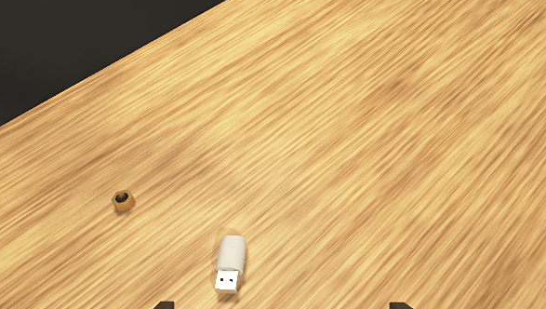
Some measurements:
the surface at (227, 272) ↔ the nut seen at (122, 196) distance: 4.0 inches
dist the surface at (177, 148) to the surface at (301, 185): 4.0 inches
nearer of the surface at (350, 189) and the surface at (227, 272): the surface at (227, 272)
foreground pick, the surface at (299, 15) vs the nut seen at (122, 196): the nut seen at (122, 196)
true distance the surface at (350, 189) to the plug seen at (230, 263): 3.7 inches
depth reading for the surface at (350, 52): 16.1 inches
which nearer the plug seen at (230, 263) vs the surface at (343, 33): the plug seen at (230, 263)
the surface at (301, 185) range from camera: 12.0 inches
